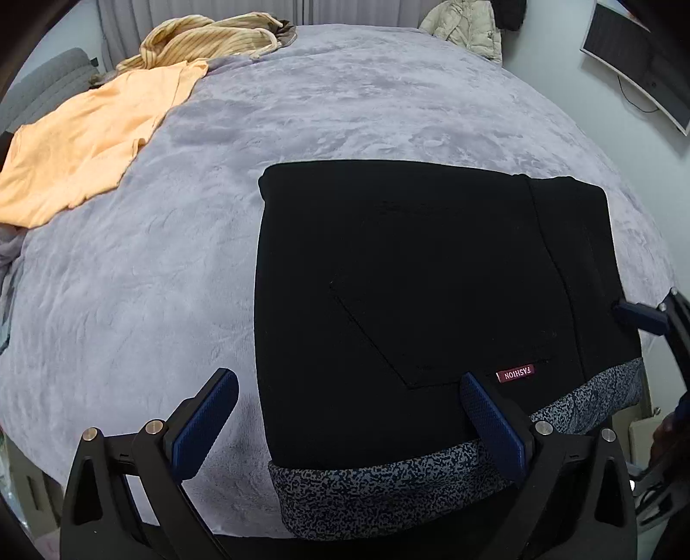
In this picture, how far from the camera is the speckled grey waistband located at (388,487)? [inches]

Looks like 3.3 inches.

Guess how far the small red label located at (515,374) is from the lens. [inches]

The camera is 4.1 inches from the small red label located at (515,374).

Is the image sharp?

Yes, it is mostly sharp and evenly lit, though the wide-angle lens bends the edges.

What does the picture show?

A gripper is over a bed with a grey cover, where a folded black garment lies in front and other clothes lie farther back.

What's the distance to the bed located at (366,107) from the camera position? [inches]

That's 11.6 inches.

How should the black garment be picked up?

Grip through all its folded layers and lift slowly so that it doesn't come unfolded.

